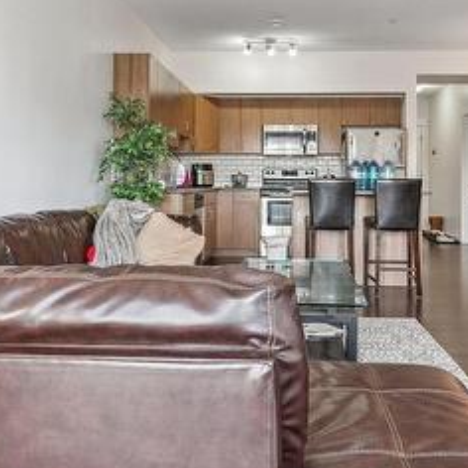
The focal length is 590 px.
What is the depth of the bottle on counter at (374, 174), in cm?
722.3
